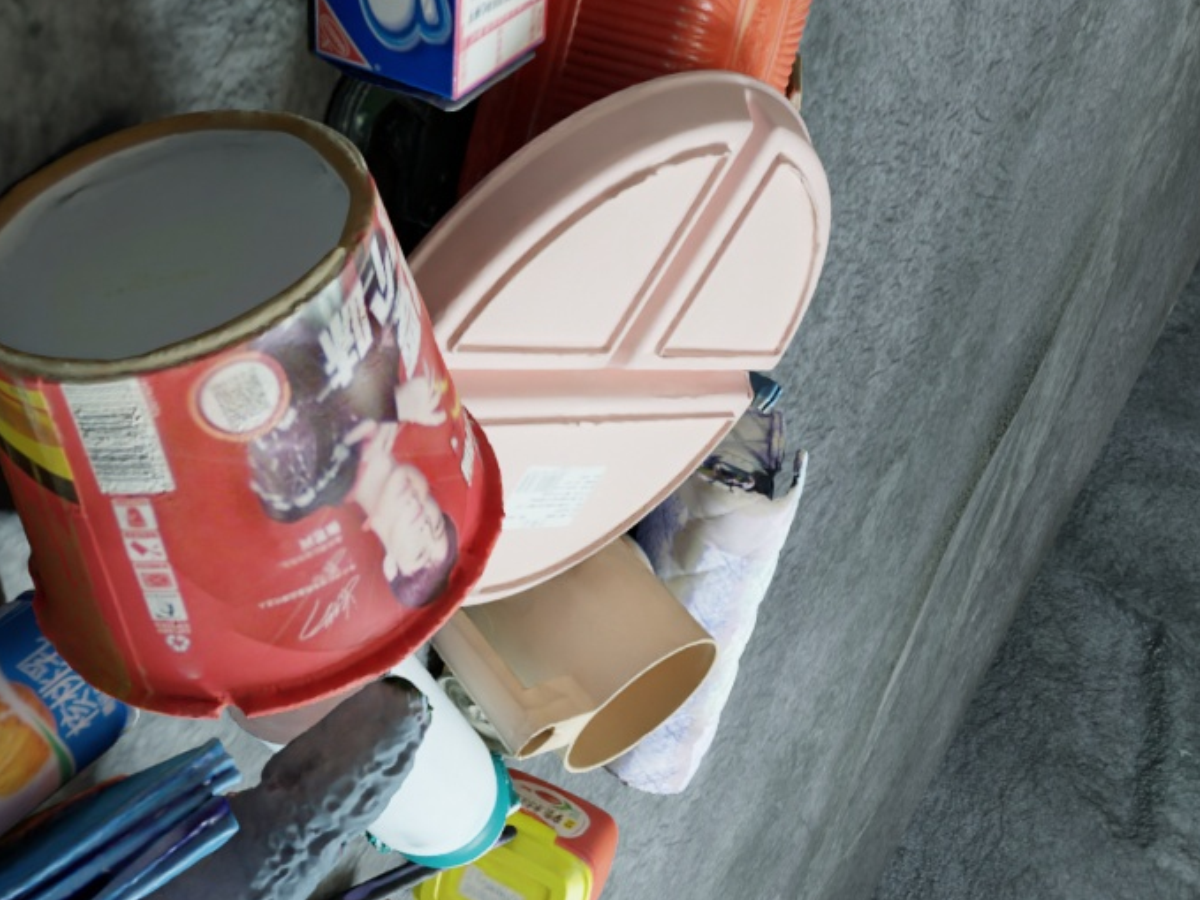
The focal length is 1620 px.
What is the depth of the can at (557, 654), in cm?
78.5
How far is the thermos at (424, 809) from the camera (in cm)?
67.6
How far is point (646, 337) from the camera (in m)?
0.568
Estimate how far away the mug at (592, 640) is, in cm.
69.3
